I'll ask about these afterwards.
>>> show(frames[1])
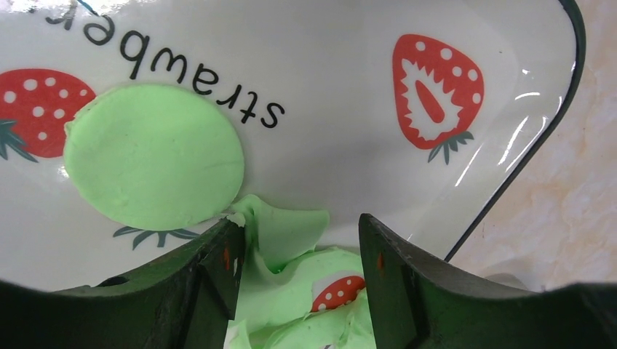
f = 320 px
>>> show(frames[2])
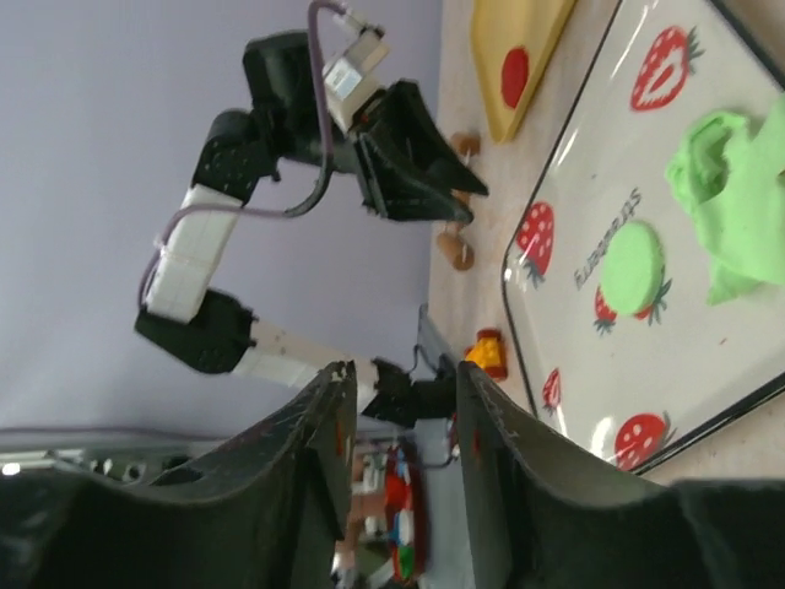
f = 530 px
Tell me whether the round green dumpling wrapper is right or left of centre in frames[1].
left
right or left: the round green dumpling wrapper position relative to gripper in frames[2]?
right
